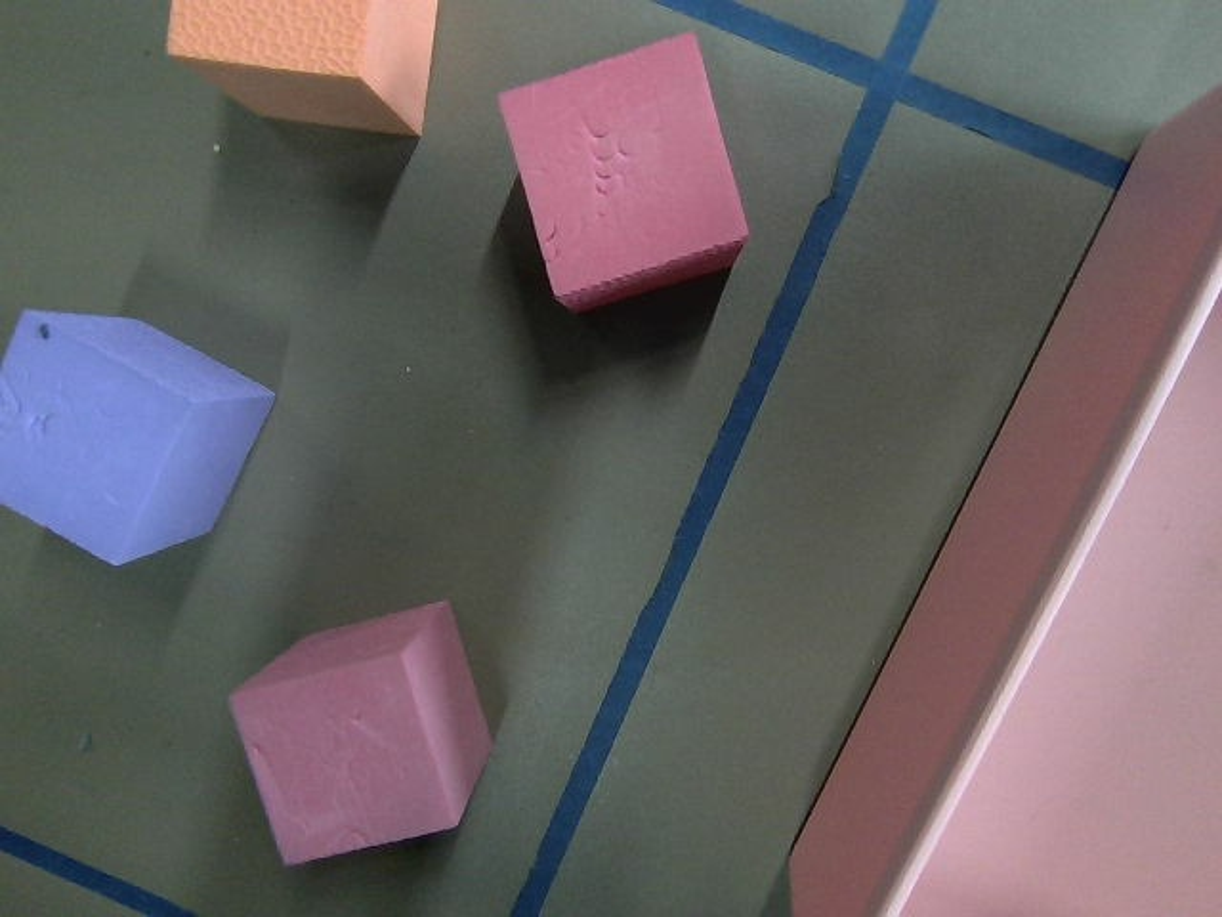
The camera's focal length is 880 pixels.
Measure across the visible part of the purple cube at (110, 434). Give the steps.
Physical size ~ 7.8 cm
Endpoints: (61, 533), (160, 334)
Size in the image = sqrt((160 - 61)**2 + (533 - 334)**2) = 222 px
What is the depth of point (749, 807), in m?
0.330
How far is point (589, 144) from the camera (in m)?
0.256
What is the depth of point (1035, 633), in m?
0.218
